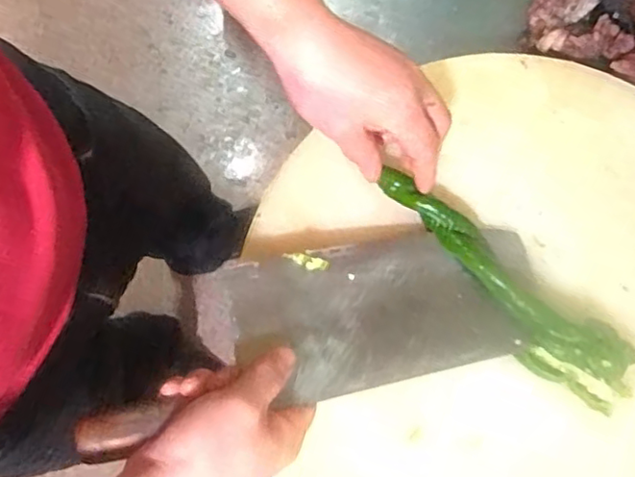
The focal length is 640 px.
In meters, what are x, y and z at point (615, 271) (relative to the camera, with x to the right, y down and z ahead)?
(0.233, 0.026, 0.499)

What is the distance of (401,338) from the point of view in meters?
0.454

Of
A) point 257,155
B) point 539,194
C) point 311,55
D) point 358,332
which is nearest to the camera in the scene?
point 311,55

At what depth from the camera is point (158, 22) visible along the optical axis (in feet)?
4.739

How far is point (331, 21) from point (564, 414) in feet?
1.094

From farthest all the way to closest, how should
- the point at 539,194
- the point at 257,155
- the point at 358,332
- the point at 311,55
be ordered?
the point at 257,155
the point at 539,194
the point at 358,332
the point at 311,55

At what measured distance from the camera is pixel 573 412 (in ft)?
1.580

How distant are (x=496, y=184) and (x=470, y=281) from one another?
3.42 inches

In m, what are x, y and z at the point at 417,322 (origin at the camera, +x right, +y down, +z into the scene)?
(0.072, 0.061, 0.460)

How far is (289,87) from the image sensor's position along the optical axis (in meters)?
0.421

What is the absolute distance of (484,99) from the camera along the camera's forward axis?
20.27 inches

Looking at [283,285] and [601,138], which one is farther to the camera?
[601,138]

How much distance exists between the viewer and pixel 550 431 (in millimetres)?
481

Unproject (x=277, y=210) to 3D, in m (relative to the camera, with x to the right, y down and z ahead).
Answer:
(-0.032, -0.022, 0.499)

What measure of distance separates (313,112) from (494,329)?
203 millimetres

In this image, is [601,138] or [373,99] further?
[601,138]

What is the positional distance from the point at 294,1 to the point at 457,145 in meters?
0.188

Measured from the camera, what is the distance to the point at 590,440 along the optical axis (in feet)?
1.555

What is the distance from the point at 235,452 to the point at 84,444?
0.098 metres

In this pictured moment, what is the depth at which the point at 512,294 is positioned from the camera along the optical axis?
0.467 m

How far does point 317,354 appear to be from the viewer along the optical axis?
1.445 ft

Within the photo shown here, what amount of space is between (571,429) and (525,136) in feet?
0.754
